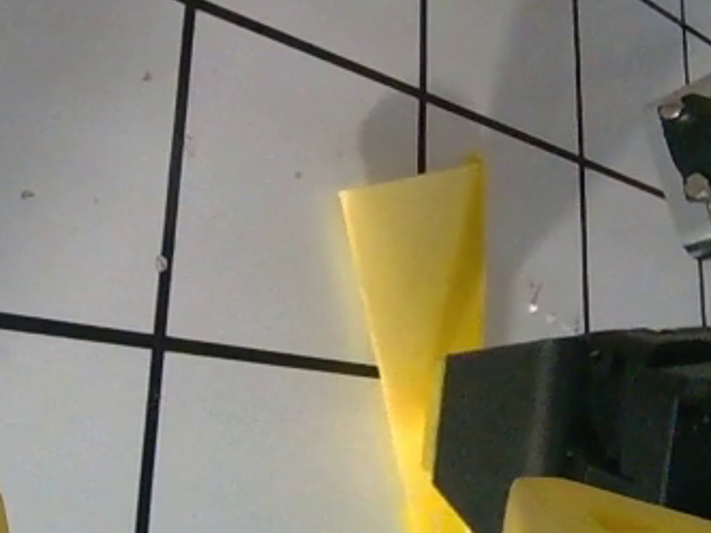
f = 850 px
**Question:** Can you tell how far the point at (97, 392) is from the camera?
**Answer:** 21 cm

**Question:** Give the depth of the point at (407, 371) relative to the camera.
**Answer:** 28 cm

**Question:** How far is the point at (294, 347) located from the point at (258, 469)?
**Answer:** 4 cm

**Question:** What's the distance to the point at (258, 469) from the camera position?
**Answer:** 24 cm

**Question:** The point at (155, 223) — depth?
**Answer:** 22 cm

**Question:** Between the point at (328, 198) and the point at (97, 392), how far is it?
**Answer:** 10 cm

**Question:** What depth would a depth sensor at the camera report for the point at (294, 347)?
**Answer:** 25 cm

